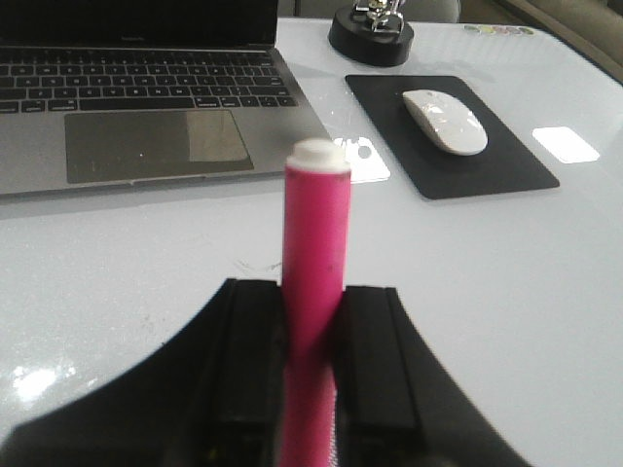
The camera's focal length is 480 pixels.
Input: Estimate the camera's range to the pink marker at (316, 219).
[1] 27 mm
[2] 98 mm
[3] 52 mm
Output: 2
Input: Estimate the camera's range to the spot at pixel (278, 30).
[1] 379 mm
[2] 941 mm
[3] 597 mm
Output: 3
Input: Estimate the camera's range to the spot at pixel (552, 131).
[1] 386 mm
[2] 556 mm
Output: 2
Input: Estimate the camera's range to the spot at pixel (32, 225).
[1] 594 mm
[2] 318 mm
Output: 2
Input: Estimate the camera's range to the spot at pixel (78, 288).
[1] 144 mm
[2] 595 mm
[3] 293 mm
[4] 1208 mm
Output: 3
